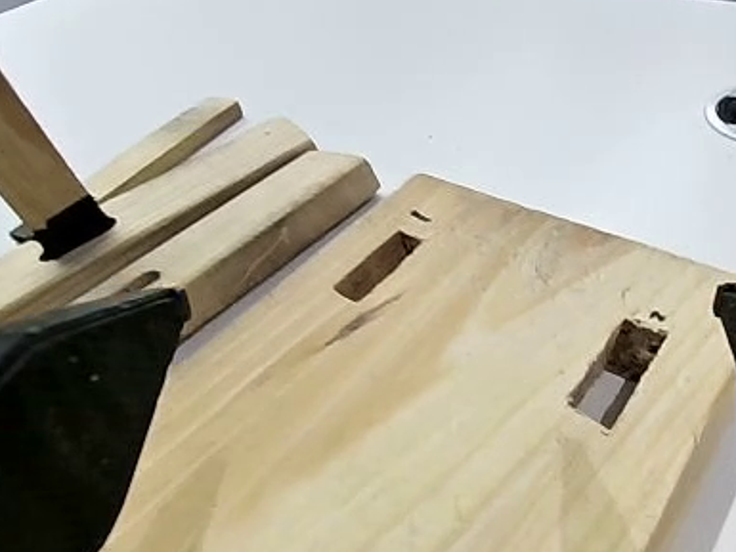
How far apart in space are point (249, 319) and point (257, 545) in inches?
3.04

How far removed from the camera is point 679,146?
261mm

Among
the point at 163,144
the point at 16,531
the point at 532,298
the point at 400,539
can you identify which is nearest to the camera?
the point at 16,531

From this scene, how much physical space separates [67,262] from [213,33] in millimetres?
314

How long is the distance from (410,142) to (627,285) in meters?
0.170

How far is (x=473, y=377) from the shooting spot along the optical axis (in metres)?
0.162

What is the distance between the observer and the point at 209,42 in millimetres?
486

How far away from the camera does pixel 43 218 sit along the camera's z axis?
0.249m

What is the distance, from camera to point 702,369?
0.148 metres

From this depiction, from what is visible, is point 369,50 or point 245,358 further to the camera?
point 369,50

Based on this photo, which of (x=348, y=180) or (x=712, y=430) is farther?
(x=348, y=180)

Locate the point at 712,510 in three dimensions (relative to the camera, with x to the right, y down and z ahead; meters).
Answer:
(0.090, 0.062, 0.145)

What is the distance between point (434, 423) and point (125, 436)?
90 mm

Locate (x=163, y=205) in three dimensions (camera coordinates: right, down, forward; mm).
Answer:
(-94, -33, 281)

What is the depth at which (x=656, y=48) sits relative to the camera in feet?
1.092

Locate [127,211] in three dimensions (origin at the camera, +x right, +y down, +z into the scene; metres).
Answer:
(-0.110, -0.030, 0.281)

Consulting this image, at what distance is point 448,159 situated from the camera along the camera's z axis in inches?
11.65

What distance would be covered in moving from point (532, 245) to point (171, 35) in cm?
43.1

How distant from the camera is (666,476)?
0.130 meters

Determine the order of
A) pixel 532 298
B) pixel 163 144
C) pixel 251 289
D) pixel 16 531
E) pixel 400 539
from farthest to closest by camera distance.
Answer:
pixel 163 144 → pixel 251 289 → pixel 532 298 → pixel 400 539 → pixel 16 531

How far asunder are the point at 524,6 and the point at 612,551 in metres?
0.397

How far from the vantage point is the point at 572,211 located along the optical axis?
24.5 centimetres
